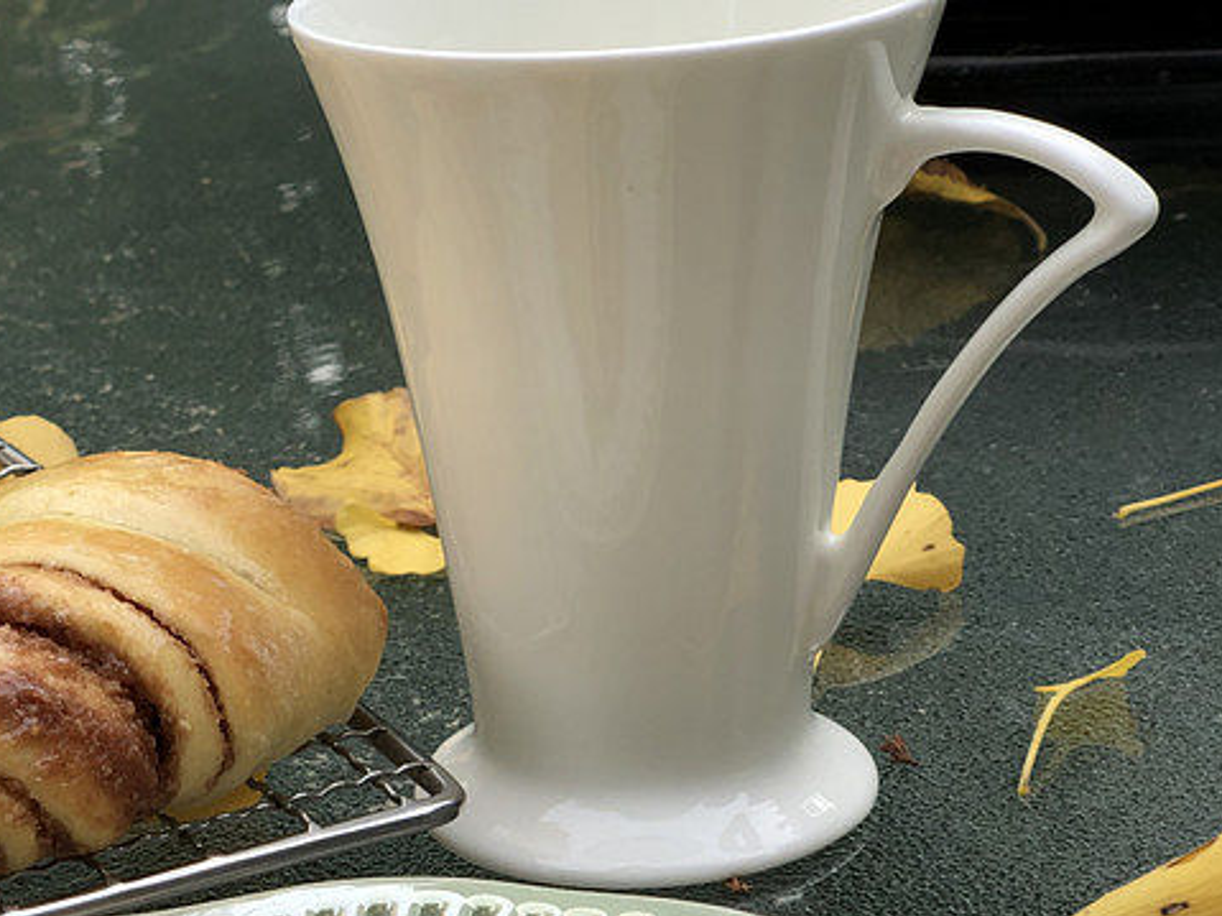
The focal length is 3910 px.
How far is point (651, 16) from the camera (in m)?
0.614
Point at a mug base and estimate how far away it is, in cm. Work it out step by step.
Pixel: (656, 817)
Opposite edges: (437, 833), (876, 797)
Apparent span = √((876 − 437)² + (833 − 797)²) = 440 px
Actual span ≈ 6.8 cm
Depth = focal length × actual span / apparent span = 3910 × 6.8 / 440 = 60.4 cm
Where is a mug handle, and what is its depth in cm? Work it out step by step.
Pixel: (993, 332)
Opposite edges: (809, 649), (1070, 133)
Apparent span = √((1070 − 809)² + (649 − 133)²) = 578 px
Actual span ≈ 8.3 cm
Depth = focal length × actual span / apparent span = 3910 × 8.3 / 578 = 56.1 cm
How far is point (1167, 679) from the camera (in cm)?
63.1
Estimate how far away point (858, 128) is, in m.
0.556
